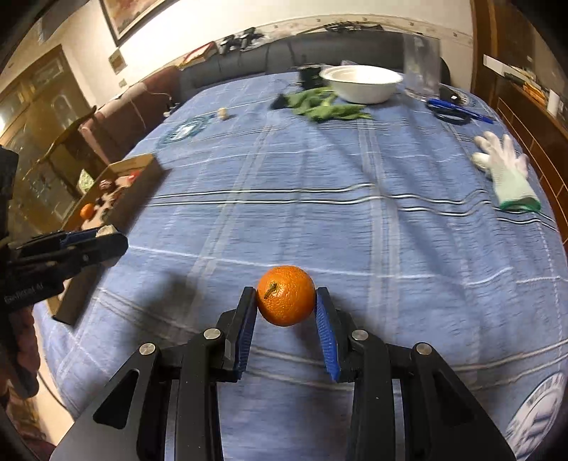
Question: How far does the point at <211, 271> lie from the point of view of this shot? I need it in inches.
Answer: That's 7.2 inches.

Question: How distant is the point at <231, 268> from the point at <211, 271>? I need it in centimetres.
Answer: Around 2.0 centimetres, point to point.

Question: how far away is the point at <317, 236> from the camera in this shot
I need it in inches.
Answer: Somewhere near 7.1 inches.

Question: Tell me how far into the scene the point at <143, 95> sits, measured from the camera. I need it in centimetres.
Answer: Close to 113.0 centimetres.

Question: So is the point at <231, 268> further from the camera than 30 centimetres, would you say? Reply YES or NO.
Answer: NO

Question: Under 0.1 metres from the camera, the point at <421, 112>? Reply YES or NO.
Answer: NO

